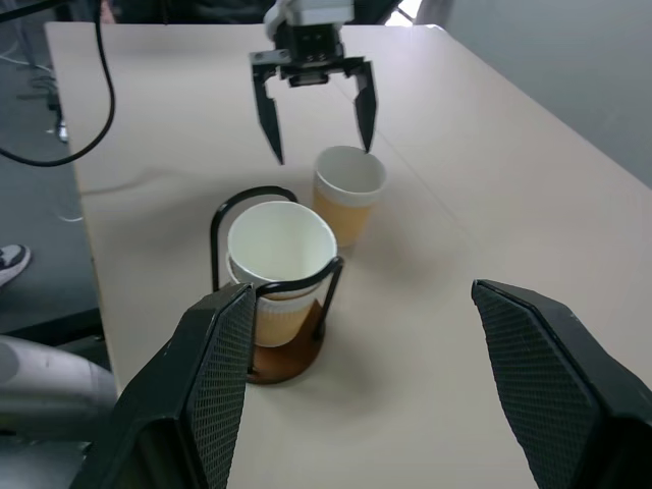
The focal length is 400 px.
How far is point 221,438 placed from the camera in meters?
0.073

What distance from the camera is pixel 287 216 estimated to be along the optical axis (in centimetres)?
28.0

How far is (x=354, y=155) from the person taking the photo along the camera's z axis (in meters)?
0.412

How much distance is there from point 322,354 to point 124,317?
173mm

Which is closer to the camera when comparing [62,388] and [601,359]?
[601,359]

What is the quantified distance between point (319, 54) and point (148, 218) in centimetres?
23.9

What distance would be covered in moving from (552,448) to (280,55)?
33.2 cm

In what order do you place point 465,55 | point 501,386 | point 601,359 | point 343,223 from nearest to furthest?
point 601,359 < point 501,386 < point 343,223 < point 465,55

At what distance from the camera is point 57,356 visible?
467 mm

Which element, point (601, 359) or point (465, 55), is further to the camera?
point (465, 55)

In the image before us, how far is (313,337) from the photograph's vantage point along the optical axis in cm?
35.3

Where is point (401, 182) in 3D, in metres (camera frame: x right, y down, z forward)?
(0.108, -0.082, 0.532)

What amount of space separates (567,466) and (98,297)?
1.221ft

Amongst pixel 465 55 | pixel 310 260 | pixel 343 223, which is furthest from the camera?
pixel 465 55

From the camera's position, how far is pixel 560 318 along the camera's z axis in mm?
75

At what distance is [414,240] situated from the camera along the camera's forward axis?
0.467 meters

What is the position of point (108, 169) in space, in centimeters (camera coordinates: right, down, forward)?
(-24.1, -8.5, 45.2)

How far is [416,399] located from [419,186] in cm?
28.9

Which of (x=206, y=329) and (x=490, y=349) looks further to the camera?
(x=490, y=349)

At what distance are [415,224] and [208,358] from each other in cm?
44.0

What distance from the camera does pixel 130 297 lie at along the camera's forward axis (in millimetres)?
355

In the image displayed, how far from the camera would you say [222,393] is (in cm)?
7.5

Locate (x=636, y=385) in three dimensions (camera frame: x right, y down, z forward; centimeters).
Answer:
(4.9, 2.2, 6.2)
